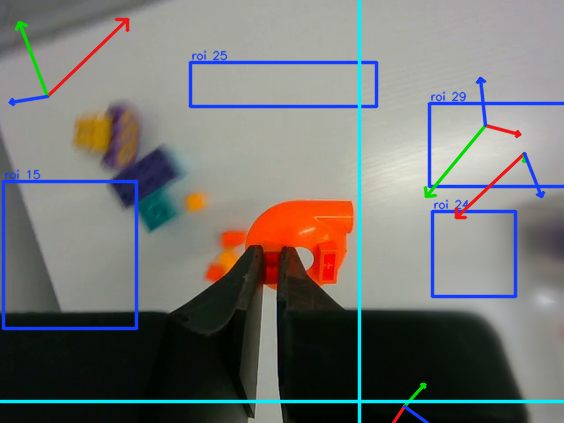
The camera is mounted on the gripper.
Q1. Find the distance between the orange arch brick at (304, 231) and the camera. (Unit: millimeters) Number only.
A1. 147

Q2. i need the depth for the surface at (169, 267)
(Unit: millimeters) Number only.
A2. 368

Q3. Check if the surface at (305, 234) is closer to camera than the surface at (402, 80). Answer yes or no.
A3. yes

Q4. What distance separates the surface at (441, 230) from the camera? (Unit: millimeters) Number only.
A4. 343

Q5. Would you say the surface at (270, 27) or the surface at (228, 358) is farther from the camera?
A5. surface at (270, 27)

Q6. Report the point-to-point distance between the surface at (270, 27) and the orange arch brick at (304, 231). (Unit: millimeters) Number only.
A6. 280

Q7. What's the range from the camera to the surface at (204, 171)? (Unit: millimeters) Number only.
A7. 359

